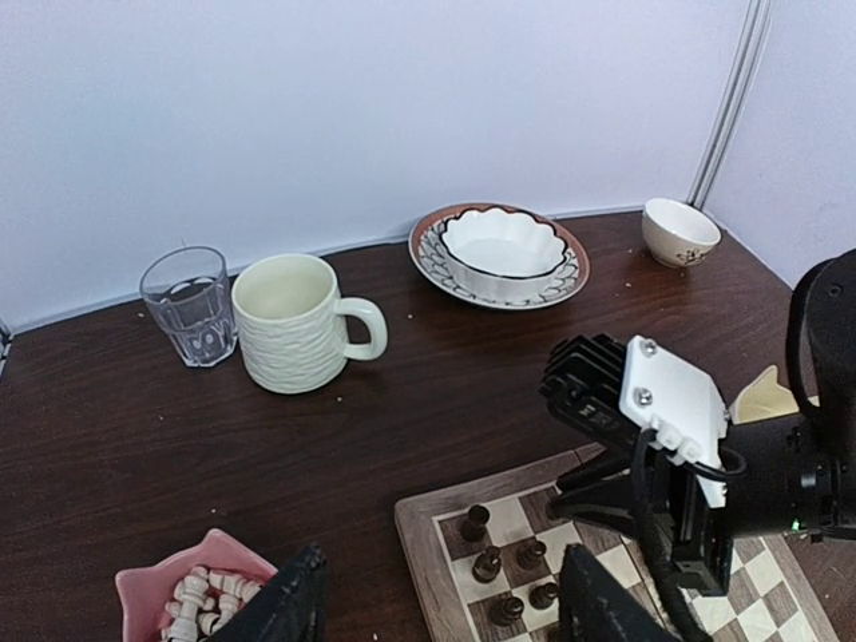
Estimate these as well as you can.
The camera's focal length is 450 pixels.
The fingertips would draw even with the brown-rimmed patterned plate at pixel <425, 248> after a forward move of 43.2 cm.
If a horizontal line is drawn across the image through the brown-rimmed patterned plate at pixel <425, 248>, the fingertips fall below it.
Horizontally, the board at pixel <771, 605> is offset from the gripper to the right.
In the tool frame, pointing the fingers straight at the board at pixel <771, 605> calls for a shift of 24.7 cm right and 19.5 cm down.
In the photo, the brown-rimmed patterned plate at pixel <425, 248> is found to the left of the gripper.
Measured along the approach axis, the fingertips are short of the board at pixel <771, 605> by 6.8 cm.
